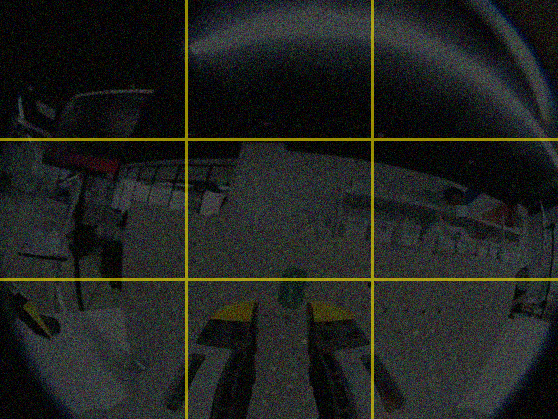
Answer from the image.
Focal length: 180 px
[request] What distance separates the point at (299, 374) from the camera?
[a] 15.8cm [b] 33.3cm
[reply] a
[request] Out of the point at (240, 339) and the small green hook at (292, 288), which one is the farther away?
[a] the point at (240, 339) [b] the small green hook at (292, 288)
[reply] b
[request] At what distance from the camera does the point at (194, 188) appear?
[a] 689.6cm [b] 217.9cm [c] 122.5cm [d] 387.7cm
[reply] d
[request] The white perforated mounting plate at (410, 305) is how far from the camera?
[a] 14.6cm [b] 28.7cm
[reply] a
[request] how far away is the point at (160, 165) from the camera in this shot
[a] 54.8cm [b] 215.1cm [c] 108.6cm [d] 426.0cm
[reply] d
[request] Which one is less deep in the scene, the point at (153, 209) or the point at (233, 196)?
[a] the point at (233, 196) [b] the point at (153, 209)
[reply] b
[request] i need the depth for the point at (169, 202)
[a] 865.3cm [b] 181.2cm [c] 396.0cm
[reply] c
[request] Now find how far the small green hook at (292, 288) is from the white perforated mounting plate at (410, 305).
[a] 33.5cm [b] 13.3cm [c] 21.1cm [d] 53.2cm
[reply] b
